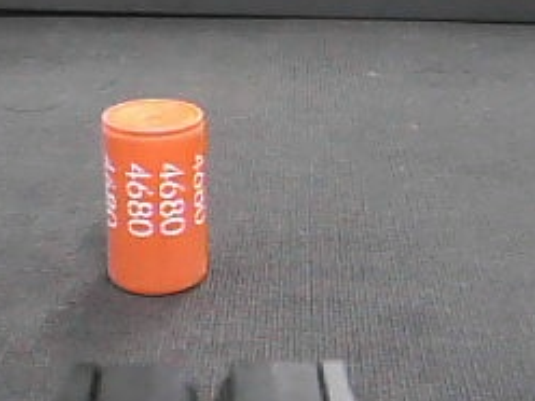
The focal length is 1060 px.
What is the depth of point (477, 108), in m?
0.70
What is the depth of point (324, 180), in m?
0.59
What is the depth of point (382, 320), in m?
0.44
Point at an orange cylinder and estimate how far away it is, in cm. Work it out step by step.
Position in the image: (154, 134)
Edges: (153, 99), (158, 293)
Apparent size = √((158 - 153)² + (293 - 99)²) = 194 px
Physical size ≈ 8.6 cm
Distance = focal length · physical size / apparent size = 1060 · 8.6 / 194 = 47.0 cm
